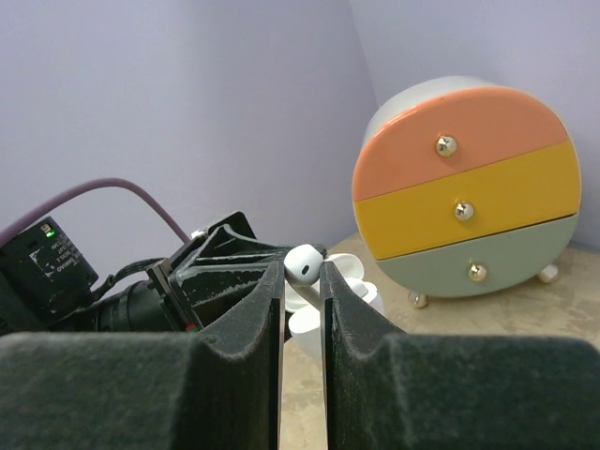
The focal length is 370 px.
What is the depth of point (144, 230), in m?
0.628
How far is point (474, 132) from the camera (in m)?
0.358
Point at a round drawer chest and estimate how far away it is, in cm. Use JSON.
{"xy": [467, 185], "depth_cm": 38.1}
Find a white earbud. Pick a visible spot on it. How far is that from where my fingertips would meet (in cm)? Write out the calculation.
Where the fingertips would meet: at (303, 269), depth ≈ 15.0 cm
White earbud: at (303, 262), depth ≈ 14.4 cm
Forward = object depth - fingertip depth = 14.4 - 15.0 = -0.6 cm
Right of the fingertips ≈ 0.0 cm
Down from the fingertips ≈ -0.3 cm
Distance = √(forward² + right² + down²) = √((-0.6)² + 0.0² + (-0.3)²) = 0.7 cm
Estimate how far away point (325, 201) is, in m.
0.752
